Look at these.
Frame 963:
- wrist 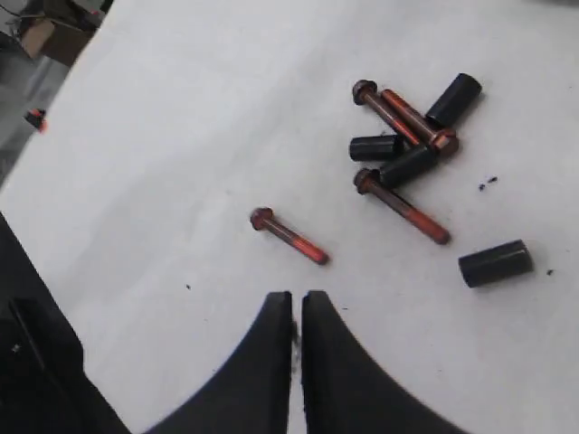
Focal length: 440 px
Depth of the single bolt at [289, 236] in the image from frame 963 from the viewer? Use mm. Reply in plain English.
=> 318 millimeters or so.
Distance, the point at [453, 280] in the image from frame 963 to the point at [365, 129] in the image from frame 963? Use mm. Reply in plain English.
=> That's roughly 124 millimeters.
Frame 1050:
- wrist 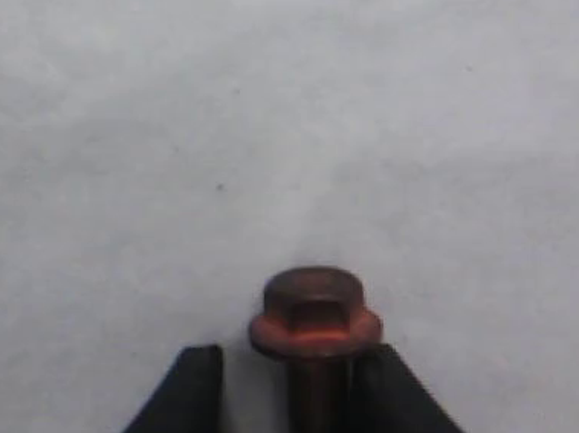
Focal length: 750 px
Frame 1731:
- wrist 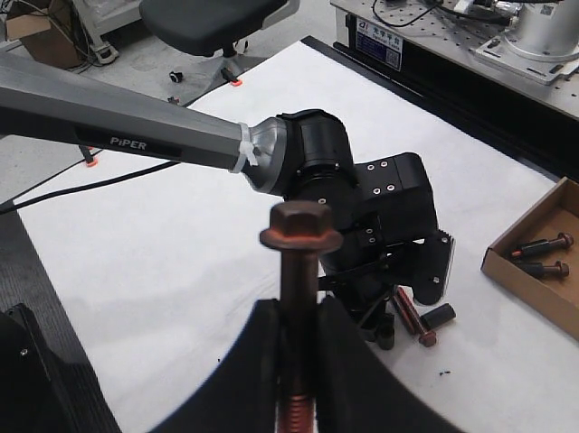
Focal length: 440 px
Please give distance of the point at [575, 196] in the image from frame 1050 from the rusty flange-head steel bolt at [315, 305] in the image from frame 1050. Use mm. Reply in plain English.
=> The distance is about 53 millimeters.
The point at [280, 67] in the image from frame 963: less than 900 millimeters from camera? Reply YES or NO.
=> YES
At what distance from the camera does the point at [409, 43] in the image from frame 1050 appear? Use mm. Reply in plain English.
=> Its depth is about 129 millimeters.
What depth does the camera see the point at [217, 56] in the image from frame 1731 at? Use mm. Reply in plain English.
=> 2051 millimeters from the camera.
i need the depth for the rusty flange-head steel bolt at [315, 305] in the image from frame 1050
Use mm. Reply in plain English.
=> About 117 millimeters.
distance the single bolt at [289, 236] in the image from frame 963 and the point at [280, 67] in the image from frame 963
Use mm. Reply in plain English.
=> My estimate is 163 millimeters.
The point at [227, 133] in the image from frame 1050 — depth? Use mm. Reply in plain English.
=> 131 millimeters from the camera.
